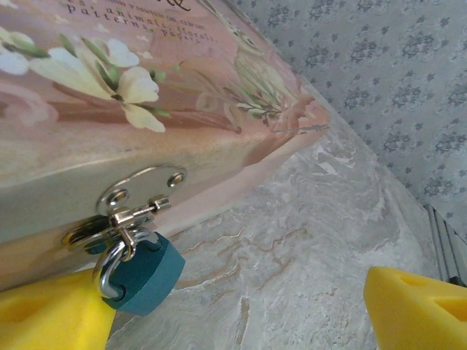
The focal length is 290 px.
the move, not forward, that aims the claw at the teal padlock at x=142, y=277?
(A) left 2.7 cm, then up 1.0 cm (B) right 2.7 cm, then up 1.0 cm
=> A
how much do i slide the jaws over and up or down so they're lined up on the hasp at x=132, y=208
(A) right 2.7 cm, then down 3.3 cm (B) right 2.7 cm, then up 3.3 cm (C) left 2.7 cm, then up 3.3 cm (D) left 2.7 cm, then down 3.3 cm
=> C
